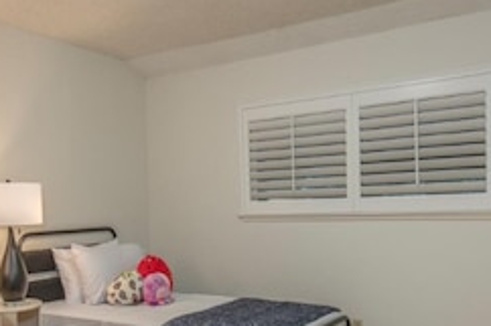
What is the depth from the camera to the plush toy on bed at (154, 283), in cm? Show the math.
Edges: (154, 254), (154, 305)
True span across the line of sight: about 35.4 cm
Span in pixels = 305 - 254 = 51 px
Focal length: about 530 px
Depth = focal length * true span / span in pixels = 530 * 35.4 / 51 = 367.9 cm
